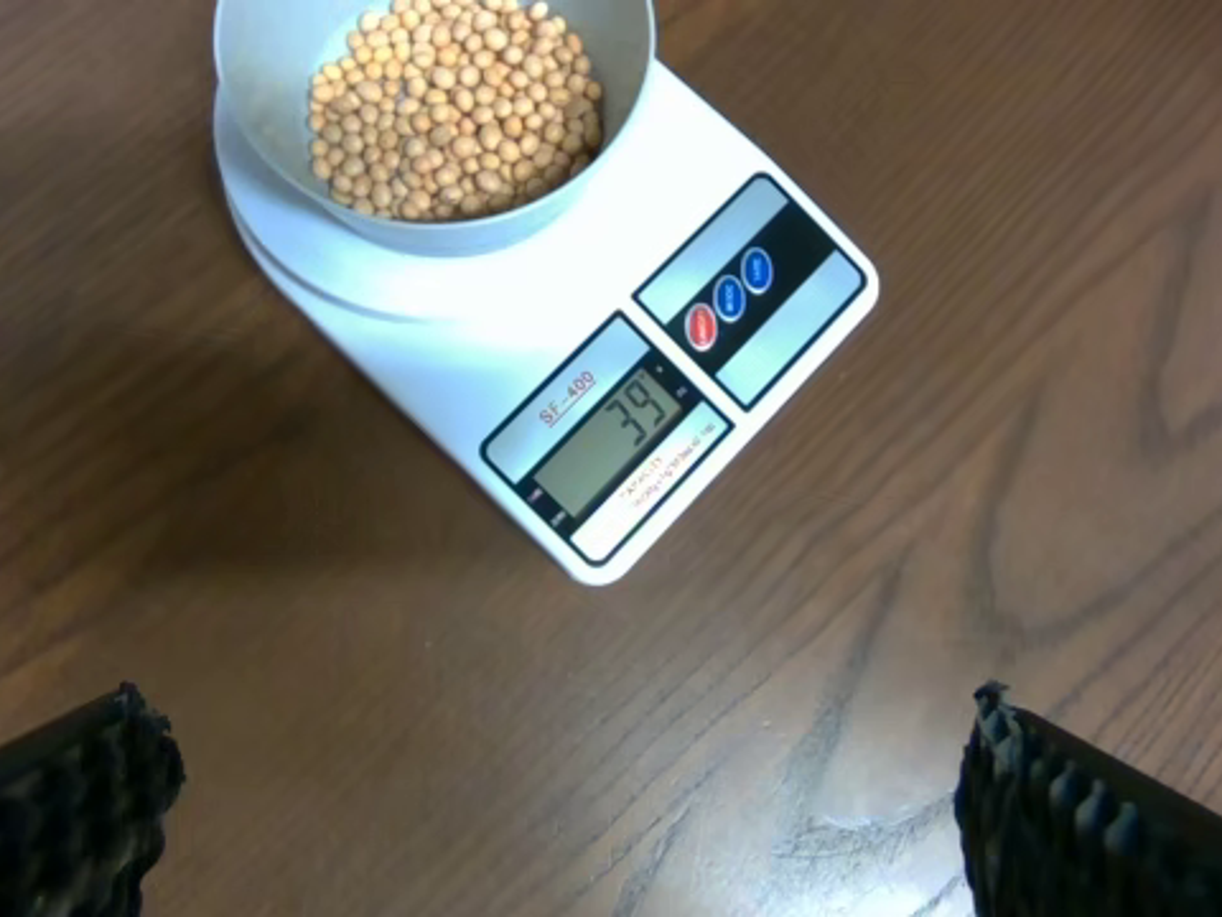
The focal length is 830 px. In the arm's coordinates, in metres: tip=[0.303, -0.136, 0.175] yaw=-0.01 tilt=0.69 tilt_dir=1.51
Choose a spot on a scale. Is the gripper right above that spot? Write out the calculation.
Scale: pixel (515, 383)
Going straight down, the gripper lands at: (549, 686)
Offset right in the image ≈ -0.013 m
Offset up in the image ≈ 0.096 m
Image right, in the arm's axes = (cos(yaw), sin(yaw)) = (cos(-0.01), sin(-0.01)) = (1.000, -0.010)
Image up, in the arm's axes = (-sin(yaw), cos(yaw)) = (0.010, 1.000)
Move = offset right · image right + offset up · image up = -0.013 · (1.000, -0.010) + 0.096 · (0.010, 1.000) = (-0.012, 0.096) m
New position = tip + move = (0.303, -0.136) + (-0.012, 0.096) = (0.291, -0.040) m
Distance to move = √((-0.012)² + 0.096²) = 0.097 m
Lined up (within 0.02 m)? 0.097 ≥ 0.02, so no
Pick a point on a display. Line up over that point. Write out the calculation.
Display: pixel (622, 424)
Going straight down, the gripper lands at: (549, 686)
Offset right in the image ≈ 0.022 m
Offset up in the image ≈ 0.084 m
Image right, in the arm's axes = (cos(yaw), sin(yaw)) = (cos(-0.01), sin(-0.01)) = (1.000, -0.010)
Image up, in the arm's axes = (-sin(yaw), cos(yaw)) = (0.010, 1.000)
Move = offset right · image right + offset up · image up = 0.022 · (1.000, -0.010) + 0.084 · (0.010, 1.000) = (0.023, 0.084) m
New position = tip + move = (0.303, -0.136) + (0.023, 0.084) = (0.326, -0.052) m
Distance to move = √(0.023² + 0.084²) = 0.087 m
Lined up to begin with (within 0.02 m)? 0.087 ≥ 0.02, so no
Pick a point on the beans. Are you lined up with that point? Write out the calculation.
Beans: pixel (454, 103)
Going straight down, the gripper lands at: (549, 686)
Offset right in the image ≈ -0.033 m
Offset up in the image ≈ 0.175 m
Image right, in the arm's axes = (cos(yaw), sin(yaw)) = (cos(-0.01), sin(-0.01)) = (1.000, -0.010)
Image up, in the arm's axes = (-sin(yaw), cos(yaw)) = (0.010, 1.000)
Move = offset right · image right + offset up · image up = -0.033 · (1.000, -0.010) + 0.175 · (0.010, 1.000) = (-0.031, 0.175) m
New position = tip + move = (0.303, -0.136) + (-0.031, 0.175) = (0.272, 0.039) m
Distance to move = √((-0.031)² + 0.175²) = 0.178 m
Lined up (within 0.02 m)? 0.178 ≥ 0.02, so no
